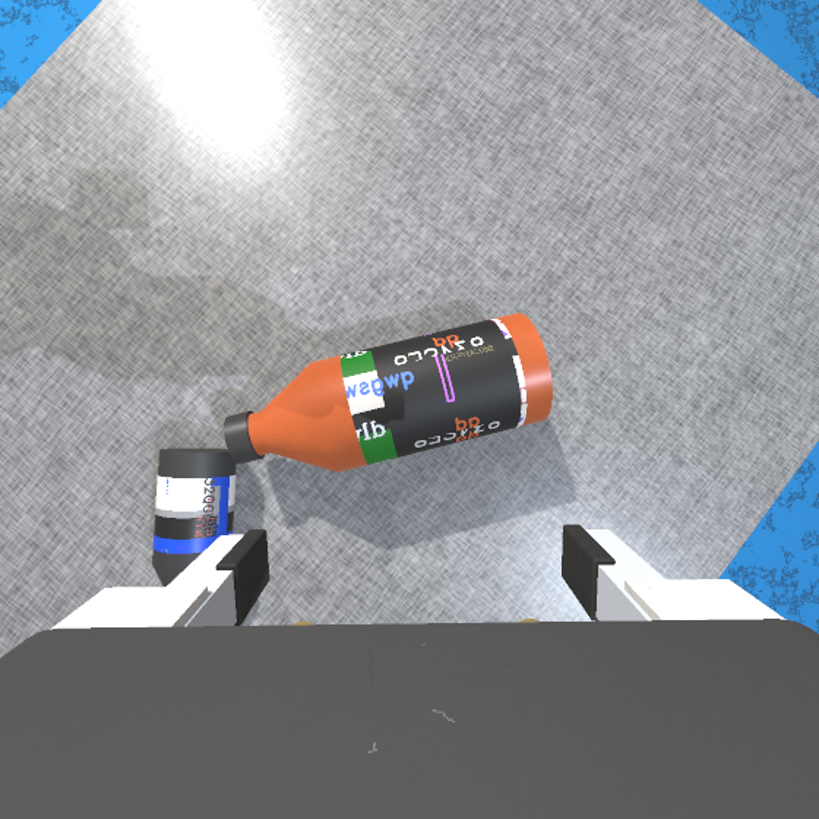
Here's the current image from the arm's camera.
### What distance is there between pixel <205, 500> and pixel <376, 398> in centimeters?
12cm.

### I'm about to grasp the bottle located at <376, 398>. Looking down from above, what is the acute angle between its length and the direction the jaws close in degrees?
13 degrees.

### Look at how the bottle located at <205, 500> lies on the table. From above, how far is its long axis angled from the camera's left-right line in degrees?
88 degrees.

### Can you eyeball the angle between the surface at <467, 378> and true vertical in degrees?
90 degrees.

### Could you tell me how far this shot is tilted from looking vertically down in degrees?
3 degrees.

